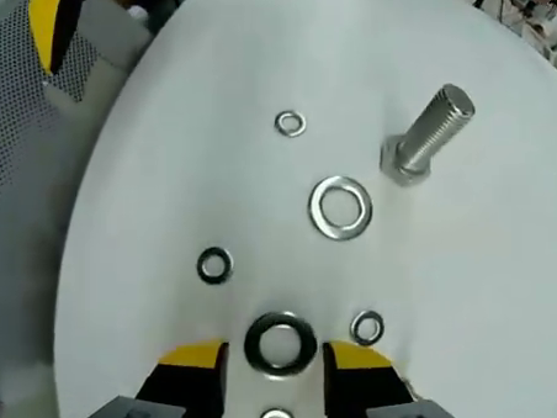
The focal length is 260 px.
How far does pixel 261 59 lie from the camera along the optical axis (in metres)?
0.174

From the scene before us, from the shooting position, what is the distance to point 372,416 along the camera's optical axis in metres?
0.047

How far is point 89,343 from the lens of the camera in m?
0.114

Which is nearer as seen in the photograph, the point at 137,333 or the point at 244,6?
the point at 137,333

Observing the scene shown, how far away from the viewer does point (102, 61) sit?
16.0 cm

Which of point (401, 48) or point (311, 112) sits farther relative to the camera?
point (401, 48)

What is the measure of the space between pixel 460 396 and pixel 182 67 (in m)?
0.308

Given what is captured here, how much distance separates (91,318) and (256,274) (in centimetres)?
10.8

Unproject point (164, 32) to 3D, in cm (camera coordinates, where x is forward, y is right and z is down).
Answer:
(19.2, -10.5, -17.2)

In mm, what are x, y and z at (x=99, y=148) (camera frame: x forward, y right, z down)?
(152, -127, -46)

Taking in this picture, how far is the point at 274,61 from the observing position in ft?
0.569

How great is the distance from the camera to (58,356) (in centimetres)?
10.9

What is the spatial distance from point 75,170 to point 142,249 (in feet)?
0.337

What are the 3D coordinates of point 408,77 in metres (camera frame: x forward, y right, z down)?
(0.174, 0.106, -0.108)

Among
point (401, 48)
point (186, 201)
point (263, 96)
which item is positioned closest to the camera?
point (186, 201)

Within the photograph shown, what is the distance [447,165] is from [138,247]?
7.98 inches

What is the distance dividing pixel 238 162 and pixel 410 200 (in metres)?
0.104

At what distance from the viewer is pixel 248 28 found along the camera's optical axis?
0.616 ft

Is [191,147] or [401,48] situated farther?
[401,48]

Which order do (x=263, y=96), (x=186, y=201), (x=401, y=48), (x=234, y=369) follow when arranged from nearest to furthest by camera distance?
(x=234, y=369), (x=186, y=201), (x=263, y=96), (x=401, y=48)

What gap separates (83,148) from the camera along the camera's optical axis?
6.37 inches

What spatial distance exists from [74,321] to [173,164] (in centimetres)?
12.1

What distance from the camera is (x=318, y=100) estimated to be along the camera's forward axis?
162mm
